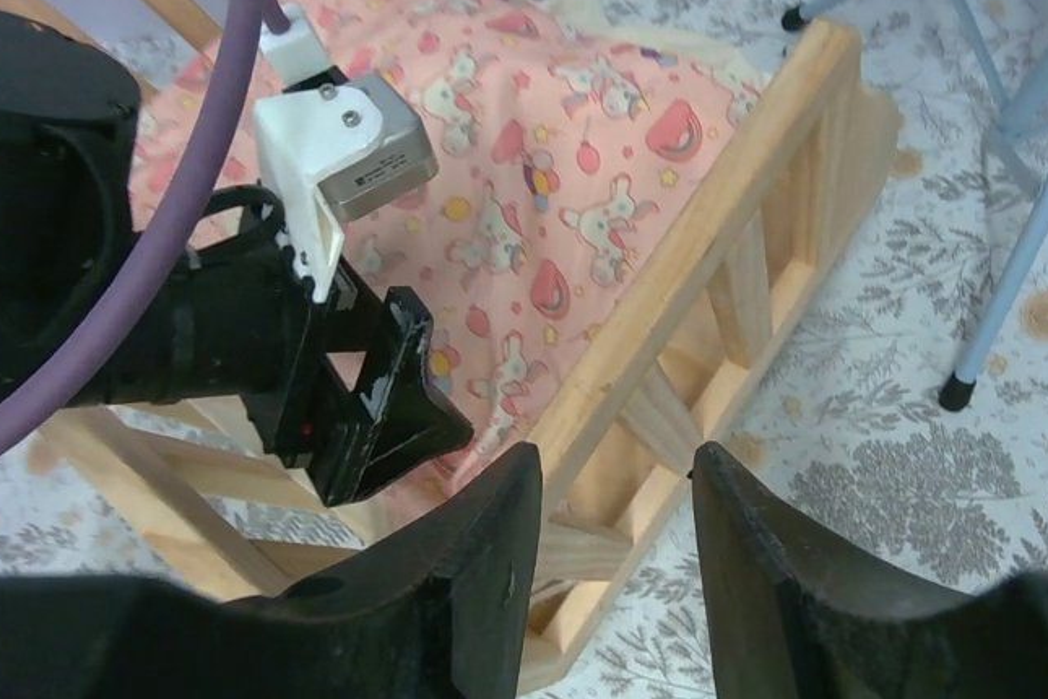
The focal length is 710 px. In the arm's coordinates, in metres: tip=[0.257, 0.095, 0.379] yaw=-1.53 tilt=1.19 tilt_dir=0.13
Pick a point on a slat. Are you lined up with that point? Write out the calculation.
Slat: pixel (657, 420)
Where the gripper would land if lowered straight down: (741, 554)
Error right in the picture ≈ -0.017 m
Error up in the picture ≈ 0.044 m
Picture right, in the arm's axes = (cos(yaw), sin(yaw)) = (cos(-1.53), sin(-1.53)) = (0.041, -0.999)
Picture up, in the arm's axes = (-sin(yaw), cos(yaw)) = (0.999, 0.041)
Move = error right × picture right + error up × picture up = -0.017 × (0.041, -0.999) + 0.044 × (0.999, 0.041) = (0.043, 0.019) m
Goal = tip + move = (0.257, 0.095) + (0.043, 0.019) = (0.300, 0.114) m
Distance to move = √(0.043² + 0.019²) = 0.047 m
Lined up (within 0.02 m)? 0.047 ≥ 0.02, so no
